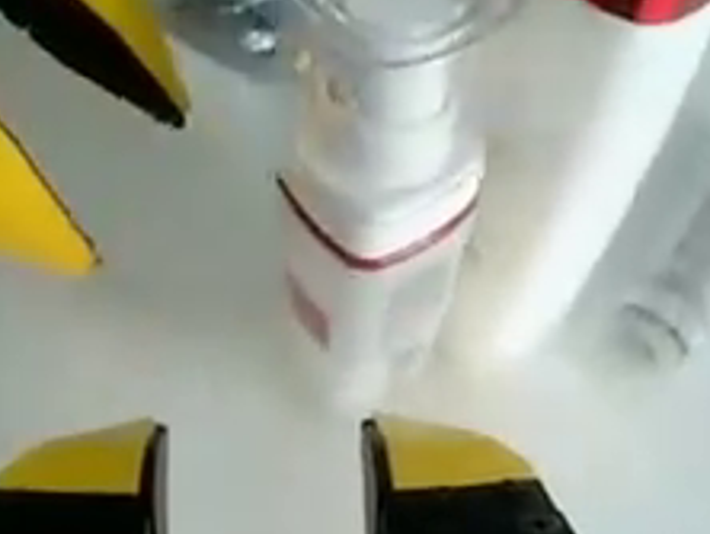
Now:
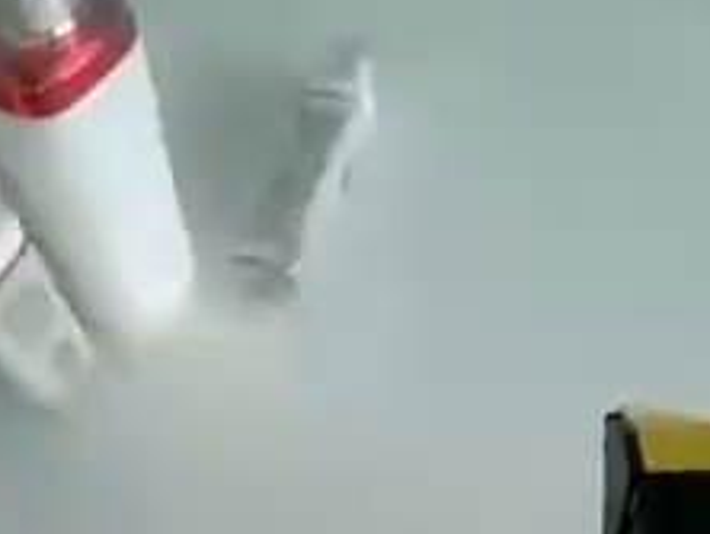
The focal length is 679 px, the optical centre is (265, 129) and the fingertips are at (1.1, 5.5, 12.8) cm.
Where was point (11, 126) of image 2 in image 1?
[575, 18]
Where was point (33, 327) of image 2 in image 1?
[409, 314]
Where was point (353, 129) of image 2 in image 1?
out of view
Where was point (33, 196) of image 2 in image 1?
[534, 134]
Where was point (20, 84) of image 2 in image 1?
out of view
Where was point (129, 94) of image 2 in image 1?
[690, 42]
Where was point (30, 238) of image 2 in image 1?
[477, 196]
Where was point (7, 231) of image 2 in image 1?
[462, 177]
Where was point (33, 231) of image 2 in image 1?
[481, 189]
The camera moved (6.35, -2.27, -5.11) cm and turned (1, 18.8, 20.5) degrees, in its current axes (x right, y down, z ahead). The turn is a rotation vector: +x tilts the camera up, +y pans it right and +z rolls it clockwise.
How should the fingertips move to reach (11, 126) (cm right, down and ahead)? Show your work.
Same point in image 1: (575, 18)
Lens distortion: too large to triangulate
Estimated depth ≈ 14.9 cm
Right of the camera ≈ -5.9 cm
Down from the camera ≈ -0.1 cm
Offset = (right, down, depth) − fingertips = (-5.9, -0.1, 14.9) − (1.1, 5.5, 12.8) = (-7.0, -5.6, 2.1) cm
Between the fingers? no
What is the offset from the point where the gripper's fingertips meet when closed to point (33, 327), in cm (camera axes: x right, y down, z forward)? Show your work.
Same point in image 1: (409, 314)
Lens distortion: too large to triangulate
Estimated depth ≈ 17.8 cm
Right of the camera ≈ -6.5 cm
Down from the camera ≈ 5.6 cm
Offset = (right, down, depth) − fingertips = (-6.5, 5.6, 17.8) − (1.1, 5.5, 12.8) = (-7.6, 0.1, 5.0) cm
Between the fingers? no
